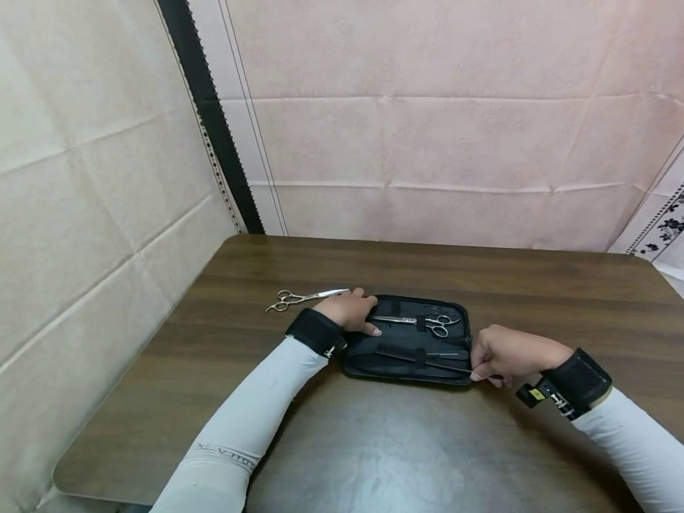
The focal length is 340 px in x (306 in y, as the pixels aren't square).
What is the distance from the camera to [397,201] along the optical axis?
2.423 ft

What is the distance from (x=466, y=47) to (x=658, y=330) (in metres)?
0.637

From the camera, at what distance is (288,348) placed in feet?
1.515

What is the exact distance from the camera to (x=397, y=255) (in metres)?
0.786

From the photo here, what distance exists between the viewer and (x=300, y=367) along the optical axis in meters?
0.455

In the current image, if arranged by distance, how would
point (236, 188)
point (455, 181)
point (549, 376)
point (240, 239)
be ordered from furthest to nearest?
1. point (240, 239)
2. point (236, 188)
3. point (455, 181)
4. point (549, 376)

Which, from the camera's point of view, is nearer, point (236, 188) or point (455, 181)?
point (455, 181)

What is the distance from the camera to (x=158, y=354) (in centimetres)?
59.3

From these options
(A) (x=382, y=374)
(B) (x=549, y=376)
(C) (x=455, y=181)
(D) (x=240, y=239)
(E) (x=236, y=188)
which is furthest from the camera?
(D) (x=240, y=239)

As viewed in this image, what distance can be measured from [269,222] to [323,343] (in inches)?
18.11

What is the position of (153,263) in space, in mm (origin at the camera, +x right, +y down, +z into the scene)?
(-345, 15, 645)

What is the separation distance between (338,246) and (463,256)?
0.303 meters

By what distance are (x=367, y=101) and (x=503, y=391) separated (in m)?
0.583

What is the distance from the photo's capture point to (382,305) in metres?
0.653

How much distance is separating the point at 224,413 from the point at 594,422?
43.5cm

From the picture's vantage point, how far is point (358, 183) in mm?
725

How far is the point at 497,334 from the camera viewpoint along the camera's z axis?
1.511 feet

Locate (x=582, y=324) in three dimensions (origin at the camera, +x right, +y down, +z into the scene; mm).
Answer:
(438, 138, 590)

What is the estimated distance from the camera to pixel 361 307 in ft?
1.798

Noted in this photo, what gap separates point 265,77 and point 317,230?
1.225 feet

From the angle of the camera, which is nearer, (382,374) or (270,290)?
(382,374)

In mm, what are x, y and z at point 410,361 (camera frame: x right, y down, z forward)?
(110, 187, 536)

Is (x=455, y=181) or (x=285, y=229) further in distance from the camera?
(x=285, y=229)
